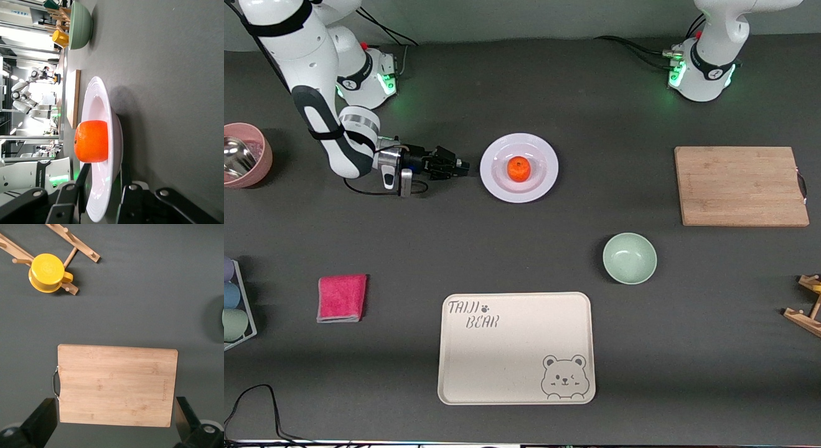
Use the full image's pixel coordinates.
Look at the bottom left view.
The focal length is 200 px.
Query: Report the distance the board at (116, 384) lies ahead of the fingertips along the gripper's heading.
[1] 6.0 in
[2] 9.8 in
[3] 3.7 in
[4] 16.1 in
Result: 4
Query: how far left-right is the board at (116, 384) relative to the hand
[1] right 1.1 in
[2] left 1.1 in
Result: 2
